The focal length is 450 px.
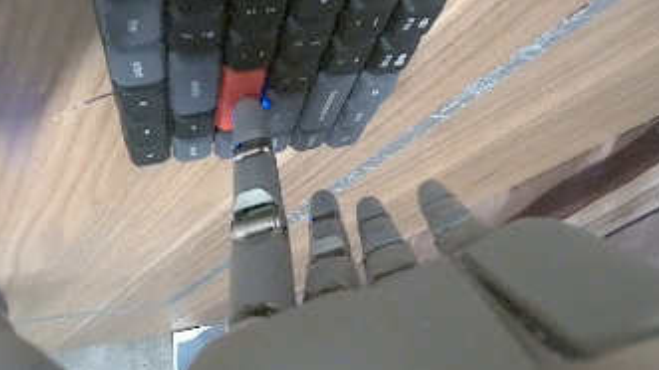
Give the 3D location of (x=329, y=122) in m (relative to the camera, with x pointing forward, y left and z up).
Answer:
(0.204, 0.001, 0.026)

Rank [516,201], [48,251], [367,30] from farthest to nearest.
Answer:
[516,201] > [48,251] > [367,30]

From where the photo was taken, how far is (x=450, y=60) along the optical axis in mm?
233

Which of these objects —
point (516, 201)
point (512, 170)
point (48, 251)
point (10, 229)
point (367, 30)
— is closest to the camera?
point (367, 30)

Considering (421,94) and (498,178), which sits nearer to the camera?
(421,94)

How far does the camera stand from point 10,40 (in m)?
0.14

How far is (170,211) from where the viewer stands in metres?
0.30

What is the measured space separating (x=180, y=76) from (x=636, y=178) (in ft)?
1.40

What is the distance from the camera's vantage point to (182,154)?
0.641 feet

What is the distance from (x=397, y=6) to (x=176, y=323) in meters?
0.68

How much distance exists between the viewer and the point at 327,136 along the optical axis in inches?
8.66

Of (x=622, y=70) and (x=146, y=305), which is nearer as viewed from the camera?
(x=622, y=70)

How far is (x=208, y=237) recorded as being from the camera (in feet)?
1.21

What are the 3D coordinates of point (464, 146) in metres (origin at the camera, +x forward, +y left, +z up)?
(0.353, -0.102, 0.027)

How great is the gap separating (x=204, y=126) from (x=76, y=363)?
67.2cm

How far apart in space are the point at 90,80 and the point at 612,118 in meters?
0.40

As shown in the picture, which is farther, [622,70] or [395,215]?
[395,215]

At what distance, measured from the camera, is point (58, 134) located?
0.19m

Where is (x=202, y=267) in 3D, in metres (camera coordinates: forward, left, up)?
(0.445, 0.132, -0.078)

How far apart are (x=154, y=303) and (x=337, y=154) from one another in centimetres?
36.1

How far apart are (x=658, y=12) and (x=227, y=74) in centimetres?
23.8

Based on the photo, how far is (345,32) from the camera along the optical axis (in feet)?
0.50

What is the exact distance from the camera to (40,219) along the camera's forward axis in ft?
0.82
